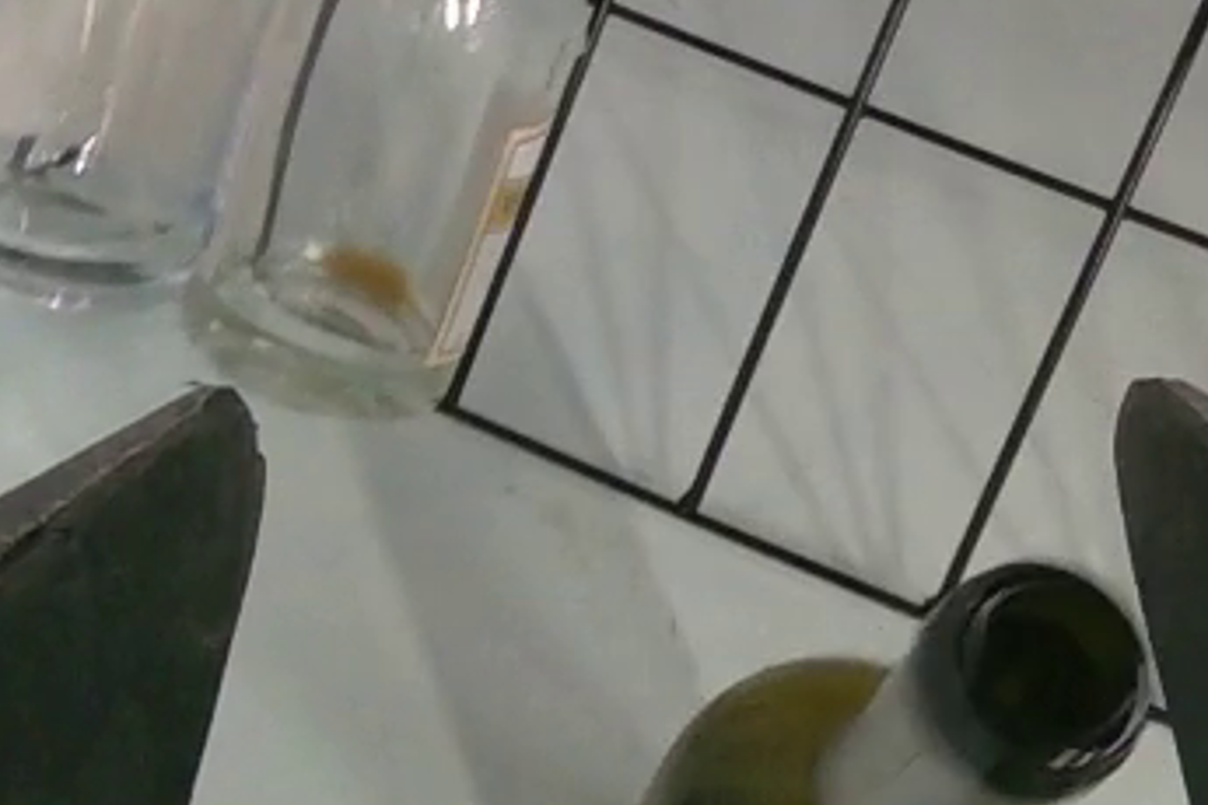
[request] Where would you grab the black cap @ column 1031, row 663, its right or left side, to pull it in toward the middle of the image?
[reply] Left.
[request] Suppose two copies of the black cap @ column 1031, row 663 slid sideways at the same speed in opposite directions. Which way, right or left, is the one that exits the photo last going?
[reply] Left.
